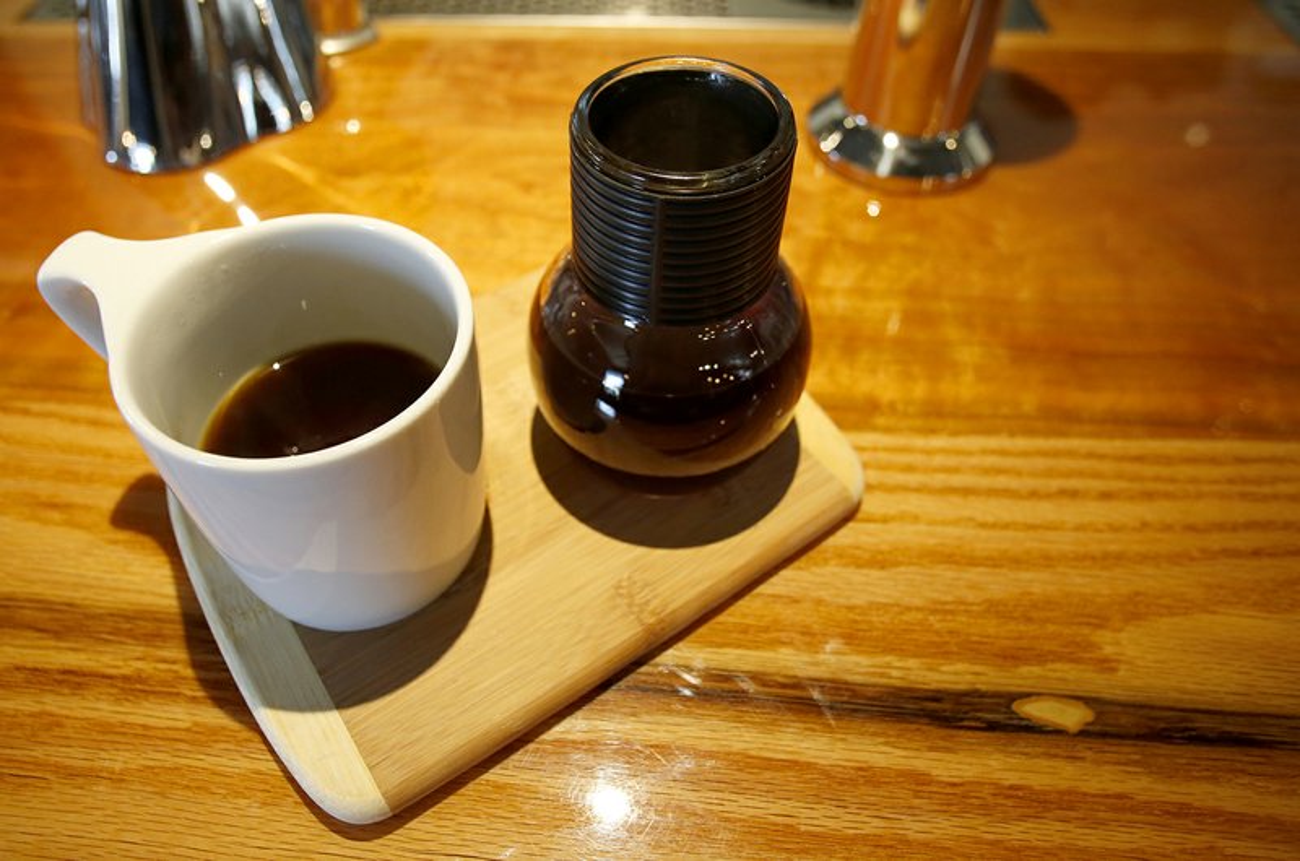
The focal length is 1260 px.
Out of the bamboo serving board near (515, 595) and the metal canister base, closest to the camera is the bamboo serving board.
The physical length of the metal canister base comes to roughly 65 millimetres.
